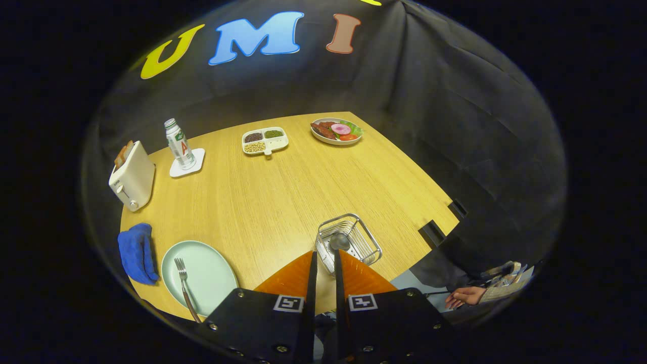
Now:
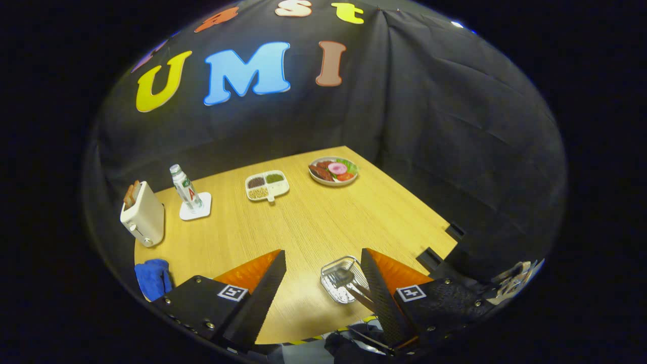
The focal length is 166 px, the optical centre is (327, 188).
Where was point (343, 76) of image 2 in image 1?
[355, 46]
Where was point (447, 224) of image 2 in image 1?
[449, 200]
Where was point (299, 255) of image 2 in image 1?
[294, 213]
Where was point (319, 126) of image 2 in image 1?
[325, 89]
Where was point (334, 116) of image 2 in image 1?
[342, 80]
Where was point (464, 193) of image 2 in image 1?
[468, 173]
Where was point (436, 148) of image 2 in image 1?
[444, 123]
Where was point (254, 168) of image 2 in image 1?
[253, 124]
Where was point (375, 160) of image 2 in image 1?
[380, 127]
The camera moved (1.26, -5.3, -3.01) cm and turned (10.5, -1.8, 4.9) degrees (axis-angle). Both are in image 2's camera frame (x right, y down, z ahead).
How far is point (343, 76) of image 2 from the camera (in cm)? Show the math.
In image 1: (355, 46)
Lens distortion: too large to triangulate
Depth by eye ≈ 60.8 cm
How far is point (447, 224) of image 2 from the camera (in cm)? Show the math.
In image 1: (449, 200)
Lens distortion: too large to triangulate
Depth by eye ≈ 43.6 cm
